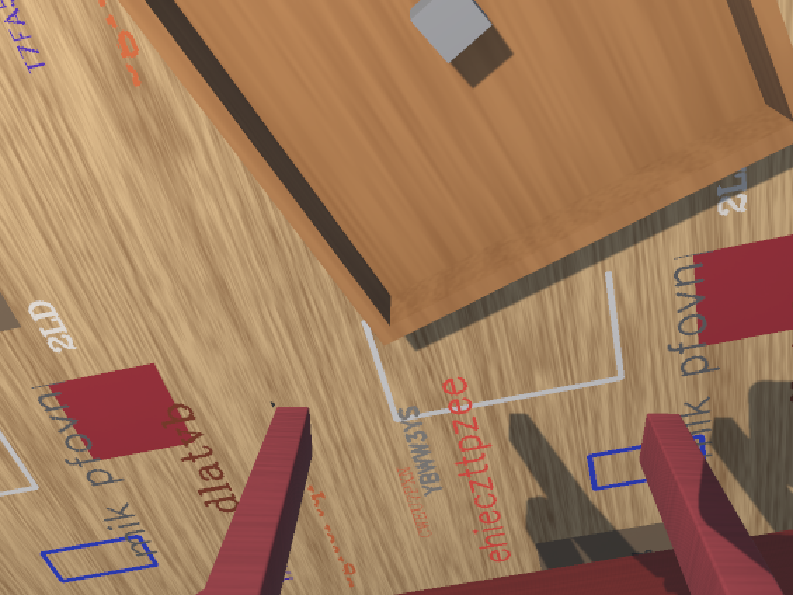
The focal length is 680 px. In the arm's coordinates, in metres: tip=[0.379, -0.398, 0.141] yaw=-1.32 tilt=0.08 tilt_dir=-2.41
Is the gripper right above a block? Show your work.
Block: at (449, 17)
Spot straight below the gripper: (445, 189)
Error right in the picture ~ -0.001 m
Error up in the picture ~ 0.063 m
Picture right, in the arm's axes = (cos(yaw), sin(yaw)) = (cos(-1.32), sin(-1.32)) = (0.248, -0.969)
Picture up, in the arm's axes = (-sin(yaw), cos(yaw)) = (0.969, 0.248)
Move = error right * picture right + error up * picture up = -0.001 * (0.248, -0.969) + 0.063 * (0.969, 0.248) = (0.061, 0.017) m
Target = tip + move = (0.379, -0.398) + (0.061, 0.017) = (0.440, -0.381) m
Distance to move = sqrt(0.061**2 + 0.017**2) = 0.063 m
Lined up (within 0.02 m)? 0.063 >= 0.02, so no
